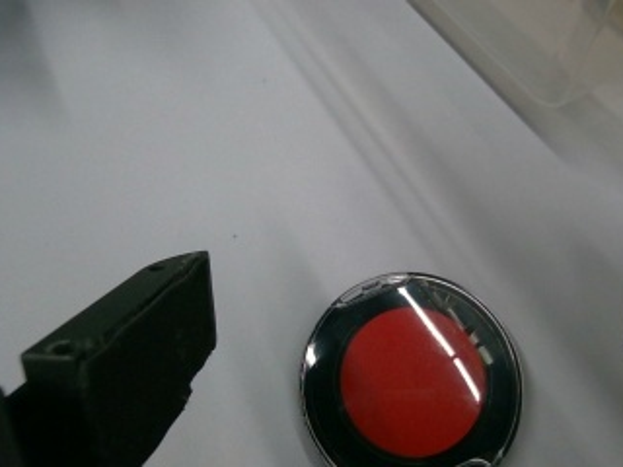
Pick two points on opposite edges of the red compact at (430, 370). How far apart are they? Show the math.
Actual size ≈ 6.1 cm
Edges: (302, 370), (518, 370)
Size in the image = 518 - 302 = 216 px
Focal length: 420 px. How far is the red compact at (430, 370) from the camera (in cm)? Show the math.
Depth = focal length * actual size / size in the image = 420 * 6.1 / 216 = 11.9 cm
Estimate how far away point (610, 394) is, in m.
0.122
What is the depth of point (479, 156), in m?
0.159
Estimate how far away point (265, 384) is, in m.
0.126
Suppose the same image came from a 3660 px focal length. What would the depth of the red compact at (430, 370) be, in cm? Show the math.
Depth = focal length * actual size / size in the image = 3660 * 6.1 / 216 = 103.4 cm
